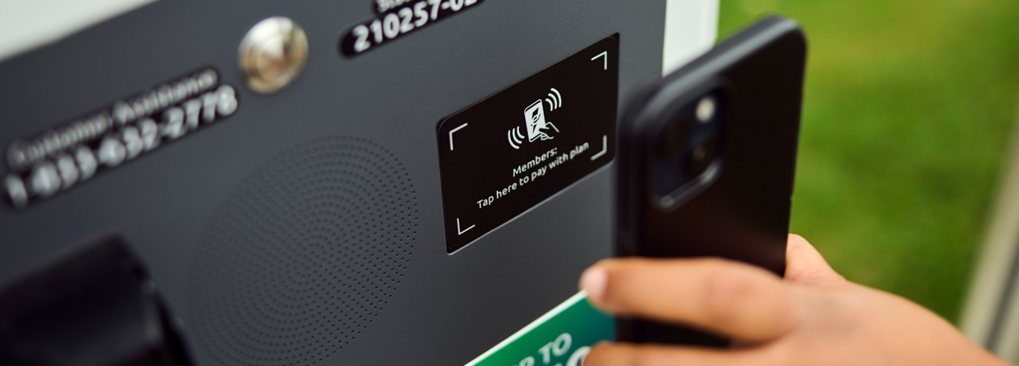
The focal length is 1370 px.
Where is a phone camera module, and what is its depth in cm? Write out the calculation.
Pixel: (688, 148)
Opposite edges: (663, 208), (714, 89)
Span in pixels = √((714 − 663)² + (208 − 89)²) = 129 px
Actual span ≈ 4.1 cm
Distance from the camera = focal length × actual span / span in pixels = 1370 × 4.1 / 129 = 43.5 cm
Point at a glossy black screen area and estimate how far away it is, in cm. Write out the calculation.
Pixel: (527, 142)
Opposite edges: (445, 213), (617, 64)
Span in pixels = √((617 − 445)² + (213 − 64)²) = 228 px
Actual span ≈ 8.5 cm
Distance from the camera = focal length × actual span / span in pixels = 1370 × 8.5 / 228 = 51.1 cm
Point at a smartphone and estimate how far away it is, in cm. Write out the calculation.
Pixel: (713, 160)
Opposite edges: (643, 340), (775, 17)
Span in pixels = √((775 − 643)² + (340 − 17)²) = 349 px
Actual span ≈ 11.3 cm
Distance from the camera = focal length × actual span / span in pixels = 1370 × 11.3 / 349 = 44.4 cm
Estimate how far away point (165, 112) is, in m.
0.406
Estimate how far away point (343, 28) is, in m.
0.430
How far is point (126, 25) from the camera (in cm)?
39.1
